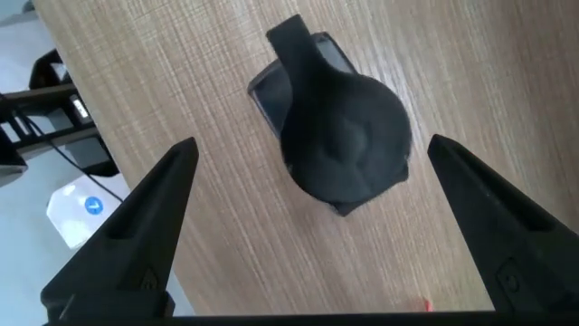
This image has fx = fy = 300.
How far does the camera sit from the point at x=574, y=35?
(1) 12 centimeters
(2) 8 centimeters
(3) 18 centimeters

3

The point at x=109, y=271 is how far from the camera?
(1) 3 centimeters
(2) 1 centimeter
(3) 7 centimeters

3

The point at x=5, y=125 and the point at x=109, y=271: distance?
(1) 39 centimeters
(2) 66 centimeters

2

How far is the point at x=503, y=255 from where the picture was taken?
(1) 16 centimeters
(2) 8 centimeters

2

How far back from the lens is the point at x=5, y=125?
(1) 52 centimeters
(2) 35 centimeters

1

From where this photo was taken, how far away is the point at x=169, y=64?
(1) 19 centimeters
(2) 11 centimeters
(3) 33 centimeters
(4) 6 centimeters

1

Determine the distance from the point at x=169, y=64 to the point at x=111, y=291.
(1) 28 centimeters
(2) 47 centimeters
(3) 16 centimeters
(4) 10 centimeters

3

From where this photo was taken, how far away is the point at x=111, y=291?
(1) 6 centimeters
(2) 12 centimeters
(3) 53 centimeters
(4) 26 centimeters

1

